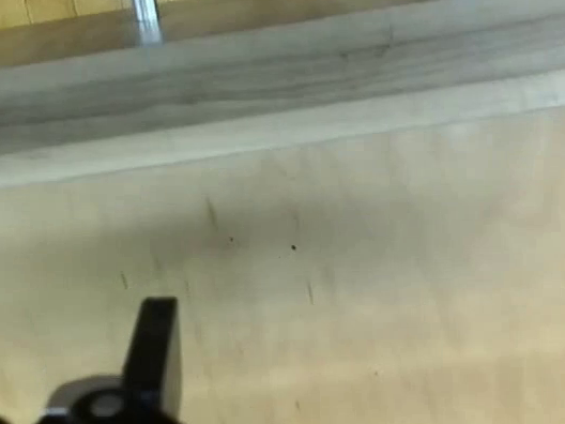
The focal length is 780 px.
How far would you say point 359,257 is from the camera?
0.314 metres

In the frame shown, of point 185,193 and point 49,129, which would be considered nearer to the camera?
point 49,129

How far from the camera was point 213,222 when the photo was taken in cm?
30.5

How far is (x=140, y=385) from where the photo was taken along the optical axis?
123mm

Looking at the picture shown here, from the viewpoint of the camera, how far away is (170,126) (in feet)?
0.596

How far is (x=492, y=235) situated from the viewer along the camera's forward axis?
1.022ft

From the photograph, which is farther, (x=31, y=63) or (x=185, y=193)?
(x=185, y=193)

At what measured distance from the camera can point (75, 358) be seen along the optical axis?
0.328 metres

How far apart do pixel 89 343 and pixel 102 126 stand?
6.73 inches

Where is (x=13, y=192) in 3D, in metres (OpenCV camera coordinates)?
(-0.104, -0.008, 0.298)

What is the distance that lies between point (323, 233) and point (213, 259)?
45 millimetres

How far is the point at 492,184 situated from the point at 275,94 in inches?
5.68

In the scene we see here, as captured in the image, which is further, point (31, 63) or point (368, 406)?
point (368, 406)

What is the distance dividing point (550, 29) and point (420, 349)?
0.563ft

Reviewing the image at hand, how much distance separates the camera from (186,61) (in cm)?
18.3

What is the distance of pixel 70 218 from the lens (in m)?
0.303

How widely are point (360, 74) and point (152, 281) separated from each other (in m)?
0.158

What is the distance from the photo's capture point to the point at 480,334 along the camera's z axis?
32.7cm

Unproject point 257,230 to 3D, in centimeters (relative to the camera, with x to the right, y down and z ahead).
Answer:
(-1.0, 0.7, 30.8)

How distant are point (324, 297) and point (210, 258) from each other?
0.050 meters

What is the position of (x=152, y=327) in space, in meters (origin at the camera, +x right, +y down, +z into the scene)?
(-0.024, 0.021, 0.140)
